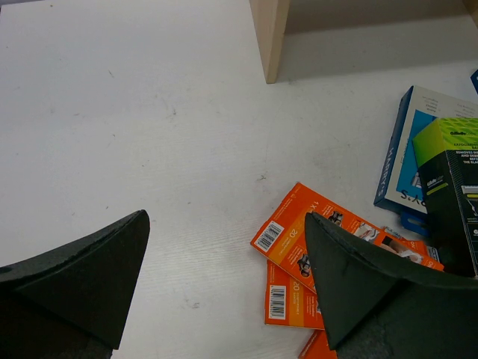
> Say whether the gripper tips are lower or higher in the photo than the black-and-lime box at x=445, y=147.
lower
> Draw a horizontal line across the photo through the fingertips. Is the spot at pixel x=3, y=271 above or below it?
below
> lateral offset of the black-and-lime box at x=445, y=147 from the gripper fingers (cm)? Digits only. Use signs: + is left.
-24.0
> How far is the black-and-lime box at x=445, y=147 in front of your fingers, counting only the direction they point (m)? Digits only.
0.164
